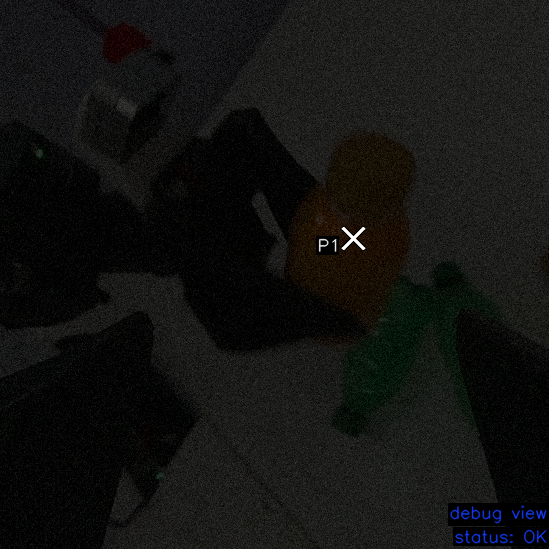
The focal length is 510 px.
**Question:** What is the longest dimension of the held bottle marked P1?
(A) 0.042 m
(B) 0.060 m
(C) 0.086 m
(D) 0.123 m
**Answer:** C

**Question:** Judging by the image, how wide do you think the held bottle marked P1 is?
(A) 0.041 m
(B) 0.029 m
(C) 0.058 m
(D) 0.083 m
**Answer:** C

